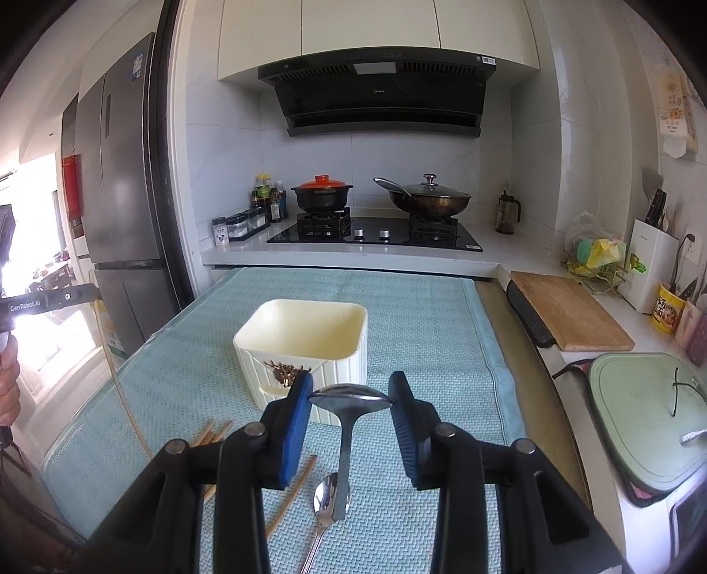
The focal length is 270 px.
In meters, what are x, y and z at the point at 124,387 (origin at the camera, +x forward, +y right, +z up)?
(0.386, -0.449, -0.164)

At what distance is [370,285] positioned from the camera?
28.73 inches

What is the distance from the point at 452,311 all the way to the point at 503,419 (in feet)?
1.04

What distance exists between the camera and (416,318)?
591 mm

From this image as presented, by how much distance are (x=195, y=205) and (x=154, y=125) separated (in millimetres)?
373

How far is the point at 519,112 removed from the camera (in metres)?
0.79

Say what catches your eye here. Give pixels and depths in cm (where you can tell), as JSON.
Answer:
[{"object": "wooden cutting board", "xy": [570, 316], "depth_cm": 40.9}, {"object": "metal spoon", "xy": [348, 399], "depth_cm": 10.5}, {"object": "teal mat", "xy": [423, 318], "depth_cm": 58.6}, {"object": "stove", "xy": [376, 232], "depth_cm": 98.6}, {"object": "green board", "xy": [645, 415]}]

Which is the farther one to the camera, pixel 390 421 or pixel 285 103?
pixel 285 103

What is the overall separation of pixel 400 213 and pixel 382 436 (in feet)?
3.67

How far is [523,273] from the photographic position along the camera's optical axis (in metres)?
0.60

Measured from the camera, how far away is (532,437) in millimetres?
294

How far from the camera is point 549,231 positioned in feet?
2.38

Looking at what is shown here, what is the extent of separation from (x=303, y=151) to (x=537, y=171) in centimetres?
107.9

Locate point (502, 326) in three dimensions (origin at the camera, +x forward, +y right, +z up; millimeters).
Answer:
(542, 344, -48)

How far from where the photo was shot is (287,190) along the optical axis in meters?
1.31

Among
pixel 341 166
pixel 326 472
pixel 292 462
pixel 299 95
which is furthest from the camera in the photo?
pixel 341 166

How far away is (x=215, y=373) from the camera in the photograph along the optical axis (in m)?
0.45

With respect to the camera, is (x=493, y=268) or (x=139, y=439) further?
(x=493, y=268)
